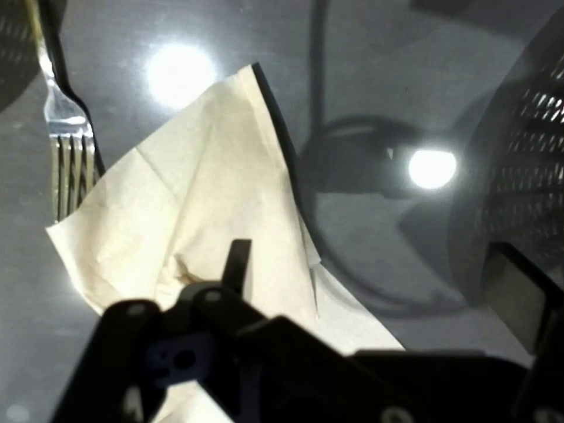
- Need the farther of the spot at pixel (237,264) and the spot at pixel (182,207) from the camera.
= spot at pixel (182,207)
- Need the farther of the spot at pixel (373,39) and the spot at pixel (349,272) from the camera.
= spot at pixel (349,272)
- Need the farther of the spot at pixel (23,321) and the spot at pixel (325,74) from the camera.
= spot at pixel (23,321)
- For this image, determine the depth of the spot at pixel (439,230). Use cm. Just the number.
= 26
